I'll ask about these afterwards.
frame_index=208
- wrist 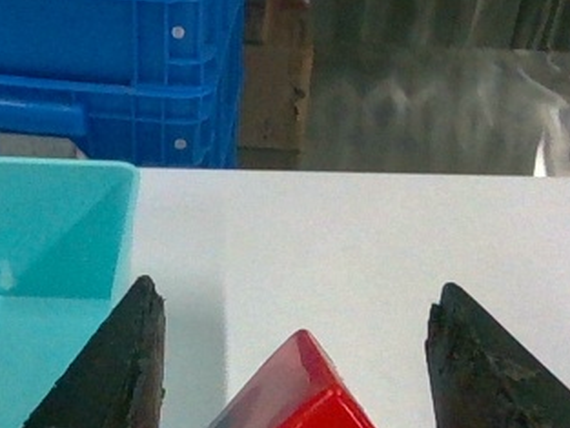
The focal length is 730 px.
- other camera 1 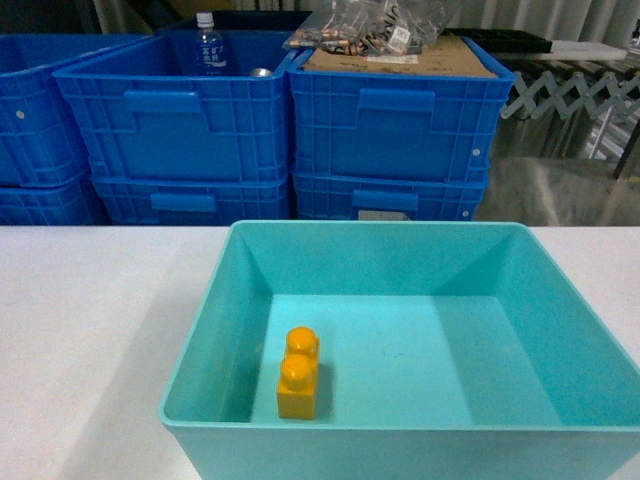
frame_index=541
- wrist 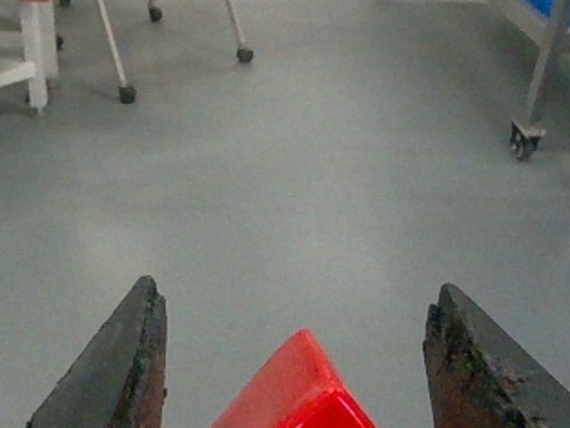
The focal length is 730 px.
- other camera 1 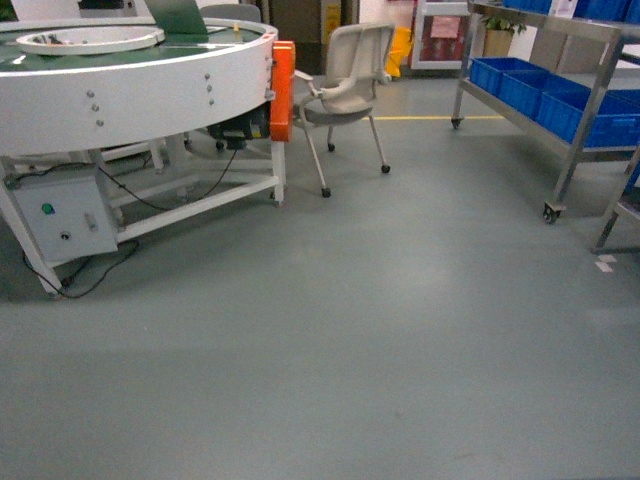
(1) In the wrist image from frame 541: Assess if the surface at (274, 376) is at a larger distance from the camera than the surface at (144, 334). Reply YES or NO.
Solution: YES
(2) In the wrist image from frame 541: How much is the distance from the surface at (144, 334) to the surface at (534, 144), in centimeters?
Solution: 220.1
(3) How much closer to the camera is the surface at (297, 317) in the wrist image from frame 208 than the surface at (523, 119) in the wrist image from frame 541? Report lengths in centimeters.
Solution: 163.6
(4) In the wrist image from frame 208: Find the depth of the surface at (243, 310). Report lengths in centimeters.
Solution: 47.6
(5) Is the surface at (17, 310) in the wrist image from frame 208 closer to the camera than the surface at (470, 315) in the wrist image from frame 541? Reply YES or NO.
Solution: NO
